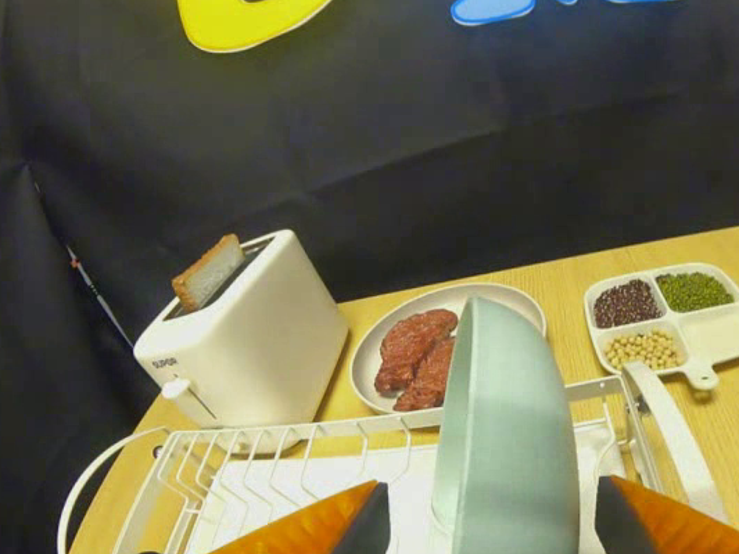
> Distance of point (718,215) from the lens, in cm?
55.4 cm
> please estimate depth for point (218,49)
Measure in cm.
58.7 cm
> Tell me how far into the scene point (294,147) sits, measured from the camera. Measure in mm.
640 mm
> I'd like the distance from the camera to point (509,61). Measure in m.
0.533 m
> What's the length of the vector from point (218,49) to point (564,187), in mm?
584 mm
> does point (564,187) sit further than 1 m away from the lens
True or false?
false
